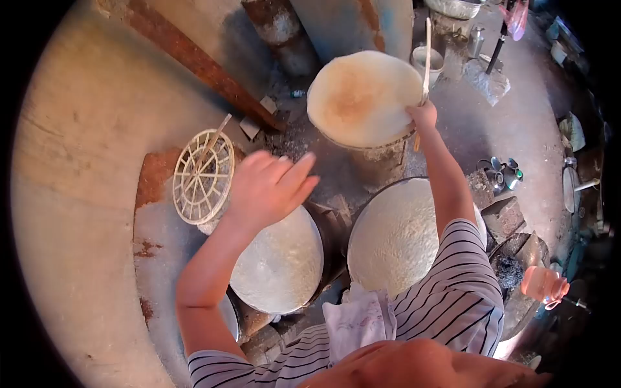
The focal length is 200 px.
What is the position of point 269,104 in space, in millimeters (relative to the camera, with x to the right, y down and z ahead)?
(-398, -736, 1627)

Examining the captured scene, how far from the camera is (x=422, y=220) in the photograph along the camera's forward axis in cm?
43.1

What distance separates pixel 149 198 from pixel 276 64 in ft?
5.535

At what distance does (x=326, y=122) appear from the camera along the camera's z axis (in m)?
0.557

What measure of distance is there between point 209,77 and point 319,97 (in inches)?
30.60

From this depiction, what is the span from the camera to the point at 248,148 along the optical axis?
1.546 metres

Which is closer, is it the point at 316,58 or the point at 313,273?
the point at 313,273

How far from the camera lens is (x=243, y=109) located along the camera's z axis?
1.247m

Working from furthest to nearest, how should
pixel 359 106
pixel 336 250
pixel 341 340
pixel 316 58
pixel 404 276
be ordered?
1. pixel 316 58
2. pixel 336 250
3. pixel 359 106
4. pixel 404 276
5. pixel 341 340

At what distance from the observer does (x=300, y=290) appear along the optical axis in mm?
482

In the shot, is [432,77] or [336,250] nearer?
[336,250]

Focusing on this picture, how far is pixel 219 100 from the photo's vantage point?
109.6cm

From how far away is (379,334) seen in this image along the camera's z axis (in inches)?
6.95

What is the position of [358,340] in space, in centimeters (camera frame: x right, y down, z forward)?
(5.0, 17.5, 17.3)

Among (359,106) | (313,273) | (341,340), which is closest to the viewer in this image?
(341,340)

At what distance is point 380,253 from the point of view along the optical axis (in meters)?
0.457

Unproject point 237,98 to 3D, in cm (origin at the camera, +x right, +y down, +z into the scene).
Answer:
(-50.0, -58.2, 113.9)

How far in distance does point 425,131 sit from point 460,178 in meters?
0.147

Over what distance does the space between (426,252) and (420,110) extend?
35.1 centimetres

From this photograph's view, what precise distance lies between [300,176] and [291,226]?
1.046 feet

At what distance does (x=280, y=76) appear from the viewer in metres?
1.678

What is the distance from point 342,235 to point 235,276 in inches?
14.68

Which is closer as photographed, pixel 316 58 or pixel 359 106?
pixel 359 106
